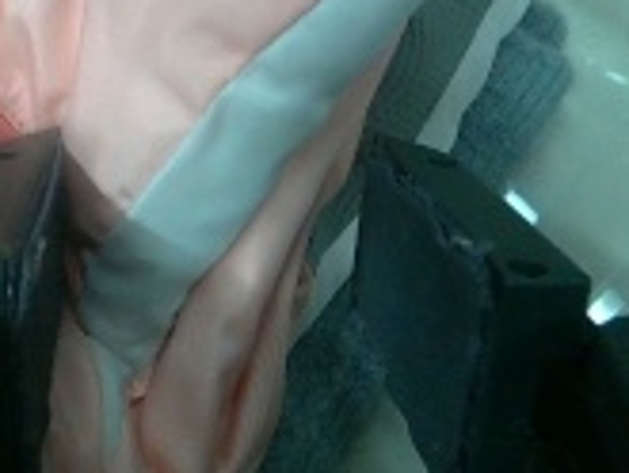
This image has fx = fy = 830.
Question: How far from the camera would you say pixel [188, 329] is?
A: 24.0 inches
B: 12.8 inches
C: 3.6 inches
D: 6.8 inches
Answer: C

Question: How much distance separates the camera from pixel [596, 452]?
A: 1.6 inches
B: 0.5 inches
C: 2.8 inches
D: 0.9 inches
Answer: C

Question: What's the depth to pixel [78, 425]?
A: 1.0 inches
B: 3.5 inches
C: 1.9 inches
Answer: B

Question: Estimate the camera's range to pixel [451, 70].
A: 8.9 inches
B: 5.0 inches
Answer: B

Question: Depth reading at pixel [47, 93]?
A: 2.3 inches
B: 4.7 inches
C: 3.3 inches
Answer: C

